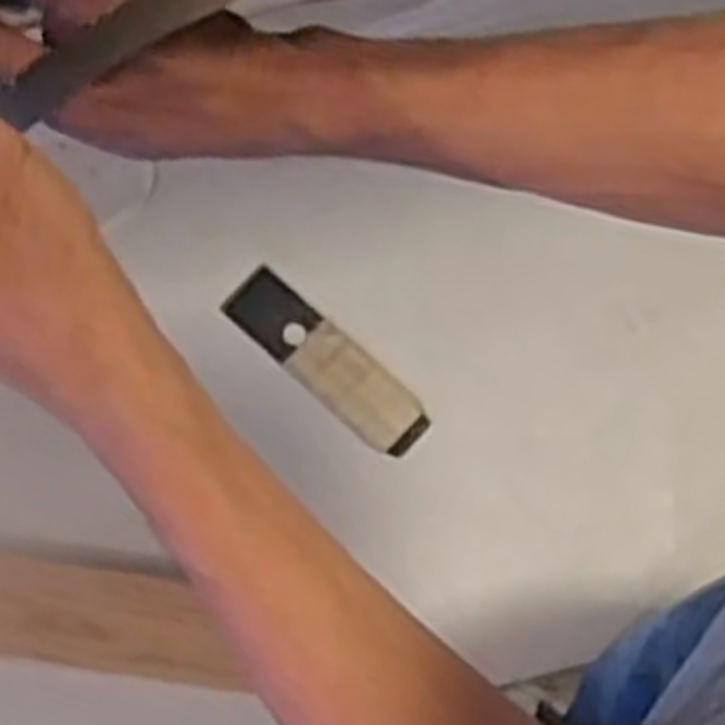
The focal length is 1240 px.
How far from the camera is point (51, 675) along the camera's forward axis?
2.762ft

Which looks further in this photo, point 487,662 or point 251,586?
point 487,662

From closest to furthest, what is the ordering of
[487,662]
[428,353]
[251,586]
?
[251,586] → [487,662] → [428,353]

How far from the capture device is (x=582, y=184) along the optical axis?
0.44 meters

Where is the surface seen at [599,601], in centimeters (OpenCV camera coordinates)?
(16.8, 17.3, 90.5)

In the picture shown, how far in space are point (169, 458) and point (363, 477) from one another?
0.60 metres

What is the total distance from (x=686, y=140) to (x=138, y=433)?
211 mm

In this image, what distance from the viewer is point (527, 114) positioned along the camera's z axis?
0.43 meters

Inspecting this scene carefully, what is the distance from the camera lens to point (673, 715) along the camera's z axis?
571mm

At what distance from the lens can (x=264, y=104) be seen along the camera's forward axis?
0.43 metres

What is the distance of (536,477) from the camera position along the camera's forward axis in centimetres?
95.6

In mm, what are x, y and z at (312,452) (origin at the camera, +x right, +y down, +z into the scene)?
(-37, 66, 917)

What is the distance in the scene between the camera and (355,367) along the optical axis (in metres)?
0.96

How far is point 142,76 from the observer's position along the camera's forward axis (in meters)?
0.41

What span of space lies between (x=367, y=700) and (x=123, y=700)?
0.57 m

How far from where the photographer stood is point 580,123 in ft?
1.42

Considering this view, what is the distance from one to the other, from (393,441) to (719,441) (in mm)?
250

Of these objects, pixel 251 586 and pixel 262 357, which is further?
pixel 262 357

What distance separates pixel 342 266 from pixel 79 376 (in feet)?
2.21

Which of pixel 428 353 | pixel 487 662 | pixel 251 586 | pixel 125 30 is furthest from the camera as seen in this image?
pixel 428 353

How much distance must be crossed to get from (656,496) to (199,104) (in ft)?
2.08

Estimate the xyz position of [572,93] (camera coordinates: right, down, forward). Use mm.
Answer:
(66, -85, 432)
